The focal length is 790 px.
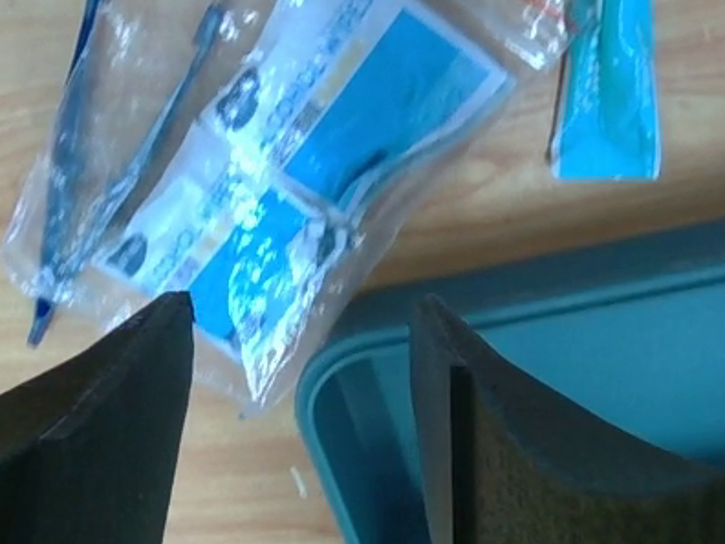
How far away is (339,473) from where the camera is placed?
0.664 feet

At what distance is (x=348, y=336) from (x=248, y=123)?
5.3 cm

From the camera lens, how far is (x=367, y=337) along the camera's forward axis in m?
0.180

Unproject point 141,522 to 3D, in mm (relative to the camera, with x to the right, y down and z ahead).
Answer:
(-31, 34, 110)

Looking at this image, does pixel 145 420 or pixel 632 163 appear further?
pixel 632 163

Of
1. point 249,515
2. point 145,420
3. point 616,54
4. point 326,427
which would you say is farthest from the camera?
point 249,515

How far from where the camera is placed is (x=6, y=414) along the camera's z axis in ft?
0.288

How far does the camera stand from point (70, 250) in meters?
0.187

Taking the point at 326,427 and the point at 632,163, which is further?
the point at 326,427

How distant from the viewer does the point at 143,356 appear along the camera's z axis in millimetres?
109

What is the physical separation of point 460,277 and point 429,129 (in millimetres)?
43

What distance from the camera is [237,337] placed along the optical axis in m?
0.199

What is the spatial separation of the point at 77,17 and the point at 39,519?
0.136 m

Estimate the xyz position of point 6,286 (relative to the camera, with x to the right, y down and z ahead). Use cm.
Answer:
(-9.8, 0.4, 21.2)

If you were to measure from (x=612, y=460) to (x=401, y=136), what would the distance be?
0.111m

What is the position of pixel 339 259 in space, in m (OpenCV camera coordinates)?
(-0.006, -0.003, 0.186)

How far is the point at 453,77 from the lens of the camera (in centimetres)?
16.7

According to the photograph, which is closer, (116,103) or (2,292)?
(116,103)

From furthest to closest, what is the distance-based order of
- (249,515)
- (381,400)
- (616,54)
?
1. (249,515)
2. (381,400)
3. (616,54)

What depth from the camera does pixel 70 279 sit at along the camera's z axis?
18.9 cm

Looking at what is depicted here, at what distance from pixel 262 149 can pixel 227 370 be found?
0.230 ft

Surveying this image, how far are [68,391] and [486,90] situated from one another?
10.9 cm

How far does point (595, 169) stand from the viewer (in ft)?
0.594
